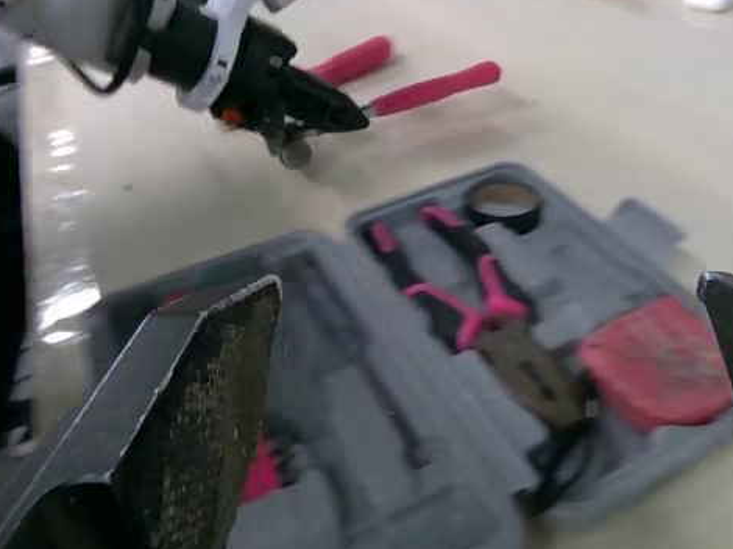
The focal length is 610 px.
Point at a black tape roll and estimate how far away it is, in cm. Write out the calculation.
Pixel: (502, 201)
Opposite edges: (465, 196), (542, 212)
Size in the image = sqrt((542 - 465)**2 + (212 - 196)**2) = 79 px
True size ~ 4.3 cm
Depth = focal length * true size / size in the image = 610 * 4.3 / 79 = 33.2 cm
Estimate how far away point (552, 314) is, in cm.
27.5
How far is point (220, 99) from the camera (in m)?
0.358
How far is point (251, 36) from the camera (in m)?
0.347
